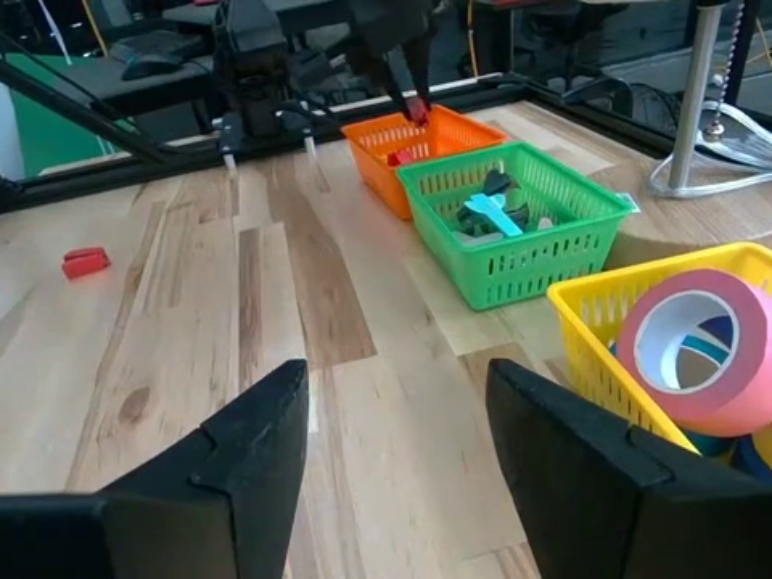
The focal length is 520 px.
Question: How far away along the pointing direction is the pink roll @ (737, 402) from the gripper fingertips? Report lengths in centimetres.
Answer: 5.7 cm

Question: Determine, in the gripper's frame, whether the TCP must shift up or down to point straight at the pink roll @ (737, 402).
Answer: Down

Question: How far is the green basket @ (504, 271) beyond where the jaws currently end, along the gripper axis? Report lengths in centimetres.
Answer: 21.0 cm

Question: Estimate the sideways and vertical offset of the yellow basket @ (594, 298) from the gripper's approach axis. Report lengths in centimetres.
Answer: Right by 10.9 cm, then down by 4.1 cm

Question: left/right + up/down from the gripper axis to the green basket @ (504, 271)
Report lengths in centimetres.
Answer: Right by 8.0 cm, then down by 4.7 cm

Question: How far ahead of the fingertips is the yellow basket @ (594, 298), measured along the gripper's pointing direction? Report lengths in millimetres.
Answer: 149 mm

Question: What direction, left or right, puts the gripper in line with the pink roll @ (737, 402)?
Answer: Right

